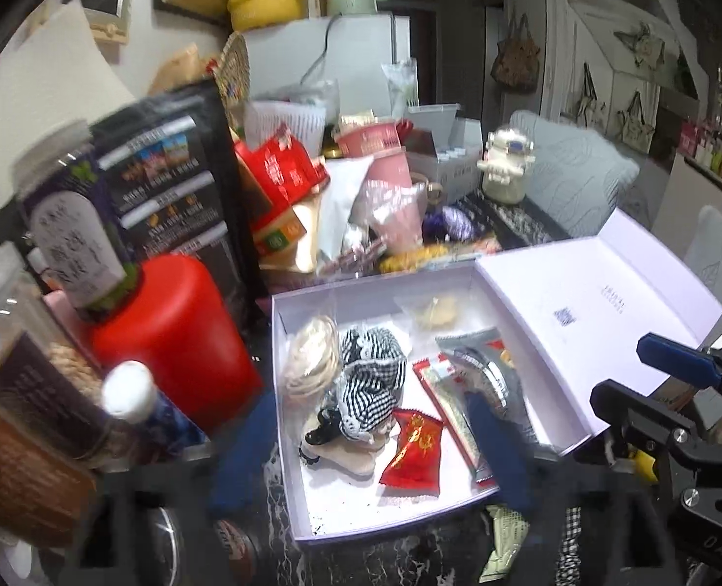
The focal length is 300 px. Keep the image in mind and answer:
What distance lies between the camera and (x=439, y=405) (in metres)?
0.246

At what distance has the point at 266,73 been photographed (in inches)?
26.55

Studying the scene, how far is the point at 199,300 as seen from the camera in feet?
0.542

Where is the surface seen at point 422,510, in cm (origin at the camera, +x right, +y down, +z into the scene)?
(4.7, 16.5, 18.1)

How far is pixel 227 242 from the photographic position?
258mm

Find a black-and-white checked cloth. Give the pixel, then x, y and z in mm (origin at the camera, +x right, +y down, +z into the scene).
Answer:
[370,372], at (7, 60, 221)

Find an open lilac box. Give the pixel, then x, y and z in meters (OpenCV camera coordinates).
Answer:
(370, 291), at (0.010, -0.002, 0.308)

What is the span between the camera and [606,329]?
217 millimetres

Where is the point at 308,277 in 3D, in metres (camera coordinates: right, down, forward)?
(-0.056, -0.016, 0.318)

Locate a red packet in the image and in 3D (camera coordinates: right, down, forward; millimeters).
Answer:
(413,450), at (37, 112, 190)

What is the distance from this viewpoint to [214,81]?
193mm

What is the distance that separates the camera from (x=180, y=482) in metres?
0.059

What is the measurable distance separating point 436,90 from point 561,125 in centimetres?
327.3

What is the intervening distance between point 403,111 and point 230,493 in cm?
58.2

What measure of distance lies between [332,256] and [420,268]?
9.6 centimetres

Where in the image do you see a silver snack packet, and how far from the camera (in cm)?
[491,367], 21.0 cm

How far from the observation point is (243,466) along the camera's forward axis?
0.078m

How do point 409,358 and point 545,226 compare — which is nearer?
point 409,358

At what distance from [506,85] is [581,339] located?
2.291 metres

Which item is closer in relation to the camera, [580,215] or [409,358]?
[409,358]
